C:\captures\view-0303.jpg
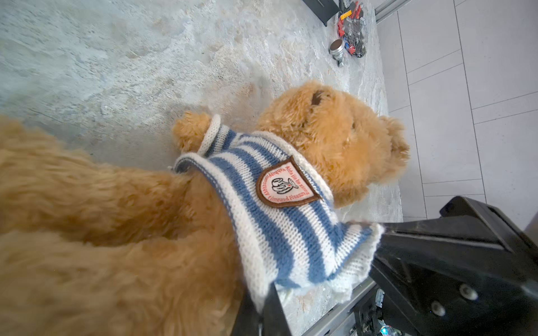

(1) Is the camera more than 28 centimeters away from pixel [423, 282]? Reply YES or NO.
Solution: NO
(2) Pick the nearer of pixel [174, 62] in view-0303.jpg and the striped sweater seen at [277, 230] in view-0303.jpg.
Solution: the striped sweater seen at [277, 230] in view-0303.jpg
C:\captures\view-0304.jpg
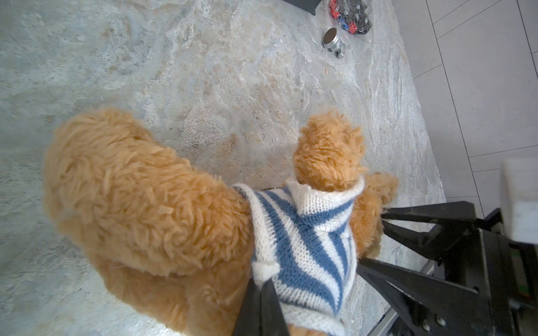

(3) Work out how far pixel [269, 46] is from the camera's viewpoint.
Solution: about 27.3 centimeters
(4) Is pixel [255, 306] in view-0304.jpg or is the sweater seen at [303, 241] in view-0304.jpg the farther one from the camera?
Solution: the sweater seen at [303, 241] in view-0304.jpg
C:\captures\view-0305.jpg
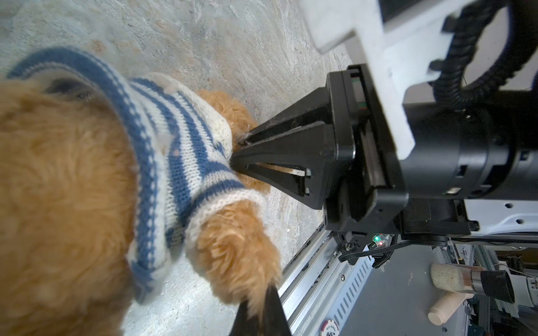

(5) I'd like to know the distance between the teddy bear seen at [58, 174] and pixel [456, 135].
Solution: about 16.7 centimeters
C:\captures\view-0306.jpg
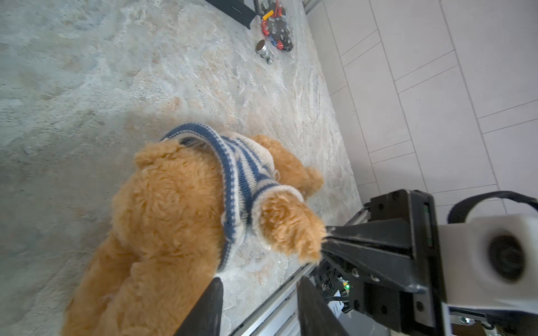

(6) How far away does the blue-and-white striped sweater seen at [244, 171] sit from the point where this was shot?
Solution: about 15.5 centimeters
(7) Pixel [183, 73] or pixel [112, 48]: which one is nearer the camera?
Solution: pixel [112, 48]
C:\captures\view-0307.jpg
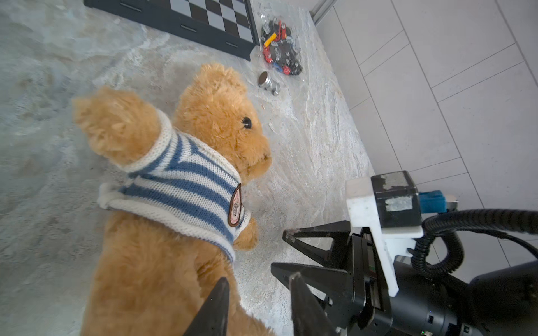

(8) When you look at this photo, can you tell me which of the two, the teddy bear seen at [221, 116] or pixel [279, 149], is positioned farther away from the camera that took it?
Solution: pixel [279, 149]
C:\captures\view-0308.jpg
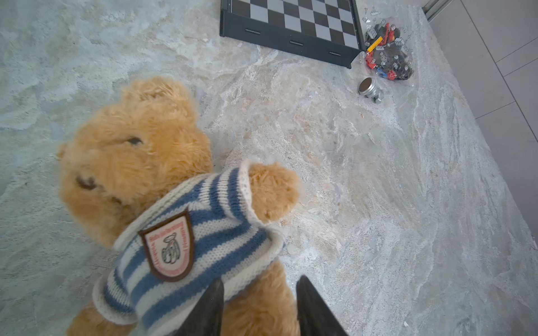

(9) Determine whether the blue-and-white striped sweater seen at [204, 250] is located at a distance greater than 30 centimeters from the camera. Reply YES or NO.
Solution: NO
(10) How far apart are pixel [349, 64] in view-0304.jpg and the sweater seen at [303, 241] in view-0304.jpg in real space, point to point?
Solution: about 38.6 centimeters
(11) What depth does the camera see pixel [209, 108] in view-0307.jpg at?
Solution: about 17.6 centimeters
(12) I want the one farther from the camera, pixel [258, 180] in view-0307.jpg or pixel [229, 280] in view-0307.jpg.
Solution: pixel [258, 180] in view-0307.jpg
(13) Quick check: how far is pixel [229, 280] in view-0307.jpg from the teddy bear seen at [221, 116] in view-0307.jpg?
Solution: about 13.3 centimeters
